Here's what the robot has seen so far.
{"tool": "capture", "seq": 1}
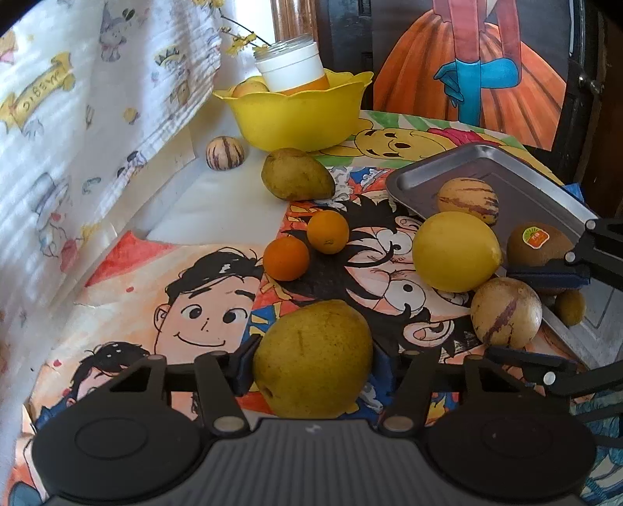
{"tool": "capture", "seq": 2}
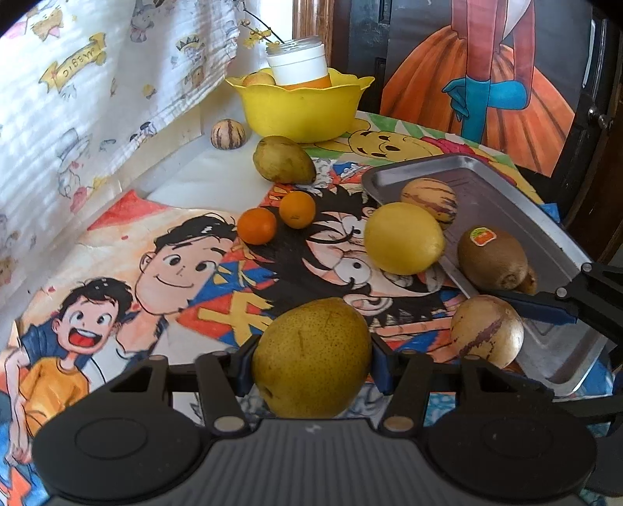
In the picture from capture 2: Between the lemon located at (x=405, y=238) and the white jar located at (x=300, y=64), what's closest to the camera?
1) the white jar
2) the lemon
2
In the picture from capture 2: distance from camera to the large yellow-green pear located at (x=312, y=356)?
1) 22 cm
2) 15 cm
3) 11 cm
3
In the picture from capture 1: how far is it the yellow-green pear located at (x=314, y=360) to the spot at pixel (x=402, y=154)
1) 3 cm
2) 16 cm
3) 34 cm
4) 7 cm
3
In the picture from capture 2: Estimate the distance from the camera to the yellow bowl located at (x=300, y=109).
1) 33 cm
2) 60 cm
1
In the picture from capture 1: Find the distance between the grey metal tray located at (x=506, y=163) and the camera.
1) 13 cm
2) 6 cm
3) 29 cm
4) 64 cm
3
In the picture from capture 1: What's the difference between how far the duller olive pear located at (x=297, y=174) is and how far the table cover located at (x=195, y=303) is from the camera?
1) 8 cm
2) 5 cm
2
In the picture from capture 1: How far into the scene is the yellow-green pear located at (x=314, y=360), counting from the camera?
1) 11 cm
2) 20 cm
1
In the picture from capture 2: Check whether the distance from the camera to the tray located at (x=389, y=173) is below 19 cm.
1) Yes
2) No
2
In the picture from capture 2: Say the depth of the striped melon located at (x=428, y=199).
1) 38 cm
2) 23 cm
2
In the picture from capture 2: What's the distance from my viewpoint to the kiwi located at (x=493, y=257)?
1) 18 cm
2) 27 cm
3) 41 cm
1
